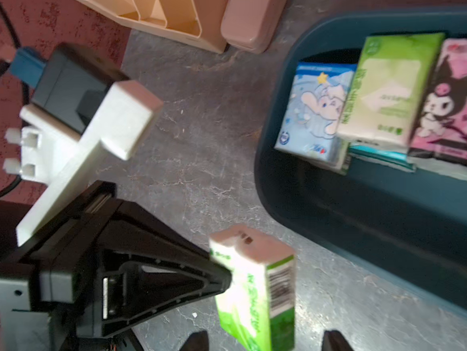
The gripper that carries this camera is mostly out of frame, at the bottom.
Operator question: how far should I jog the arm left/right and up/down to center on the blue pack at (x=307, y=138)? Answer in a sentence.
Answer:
Move 1.4 inches to the right and 1.1 inches up to align with the blue pack at (x=307, y=138).
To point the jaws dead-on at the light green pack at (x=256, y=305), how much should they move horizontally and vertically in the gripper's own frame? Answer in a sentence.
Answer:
In gripper coordinates, pointing the fingers straight at the light green pack at (x=256, y=305) calls for a shift of 0.1 inches to the left and 1.4 inches down.
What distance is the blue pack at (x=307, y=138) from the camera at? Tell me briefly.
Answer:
Approximately 8.8 inches.
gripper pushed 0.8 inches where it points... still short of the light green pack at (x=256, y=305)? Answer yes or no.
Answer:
Yes
